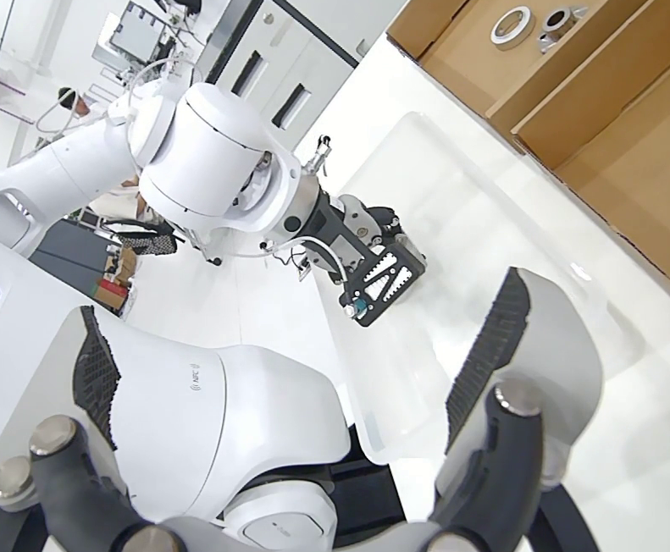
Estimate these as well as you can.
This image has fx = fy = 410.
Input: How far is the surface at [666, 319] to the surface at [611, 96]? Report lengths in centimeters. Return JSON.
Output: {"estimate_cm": 19.3}
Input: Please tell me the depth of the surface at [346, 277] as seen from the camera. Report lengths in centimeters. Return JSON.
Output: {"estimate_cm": 34.2}
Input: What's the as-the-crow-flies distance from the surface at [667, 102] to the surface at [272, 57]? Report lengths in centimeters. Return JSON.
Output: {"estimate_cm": 82.2}
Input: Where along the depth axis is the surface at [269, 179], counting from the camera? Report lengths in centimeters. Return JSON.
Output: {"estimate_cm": 34.6}
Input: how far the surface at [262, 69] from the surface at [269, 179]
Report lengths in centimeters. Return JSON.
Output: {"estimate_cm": 72.6}
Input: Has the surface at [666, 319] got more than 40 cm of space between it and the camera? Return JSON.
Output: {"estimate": false}
